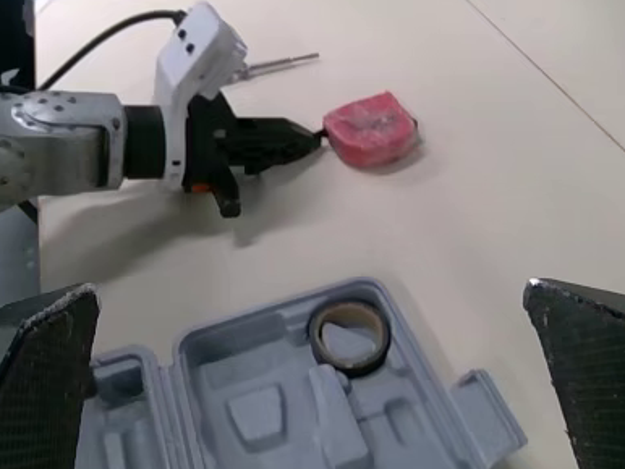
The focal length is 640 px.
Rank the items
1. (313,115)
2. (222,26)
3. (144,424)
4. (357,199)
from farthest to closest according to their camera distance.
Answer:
(313,115), (357,199), (222,26), (144,424)

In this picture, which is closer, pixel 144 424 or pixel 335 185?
pixel 144 424

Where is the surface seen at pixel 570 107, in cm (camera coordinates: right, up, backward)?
(18.6, 9.2, -47.3)

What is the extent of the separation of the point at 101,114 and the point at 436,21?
32.7 cm

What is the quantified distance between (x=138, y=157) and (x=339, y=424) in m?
0.210

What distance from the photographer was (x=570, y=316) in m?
0.092

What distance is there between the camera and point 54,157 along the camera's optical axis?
369 mm

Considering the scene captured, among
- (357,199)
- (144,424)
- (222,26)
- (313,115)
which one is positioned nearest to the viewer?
(144,424)

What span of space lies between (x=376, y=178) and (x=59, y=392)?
1.213 ft

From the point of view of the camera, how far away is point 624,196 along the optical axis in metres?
0.410

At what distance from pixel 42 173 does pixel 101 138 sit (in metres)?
0.041

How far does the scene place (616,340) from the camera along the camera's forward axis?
8.2 centimetres

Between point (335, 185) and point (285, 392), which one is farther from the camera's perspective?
point (335, 185)

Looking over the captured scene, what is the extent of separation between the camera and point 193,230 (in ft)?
1.369

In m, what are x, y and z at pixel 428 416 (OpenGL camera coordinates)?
(0.055, -0.087, -0.306)

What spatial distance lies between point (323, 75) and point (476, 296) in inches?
9.84

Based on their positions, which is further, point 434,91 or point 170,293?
point 434,91

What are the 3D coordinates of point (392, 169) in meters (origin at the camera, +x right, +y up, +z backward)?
(0.054, 0.045, -0.443)

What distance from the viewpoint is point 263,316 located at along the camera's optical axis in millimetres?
345

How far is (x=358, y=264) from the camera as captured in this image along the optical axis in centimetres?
38.6

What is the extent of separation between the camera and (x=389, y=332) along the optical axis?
1.110 ft

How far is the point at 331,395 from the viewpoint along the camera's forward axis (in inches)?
12.29

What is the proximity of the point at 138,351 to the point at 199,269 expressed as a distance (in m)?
0.080
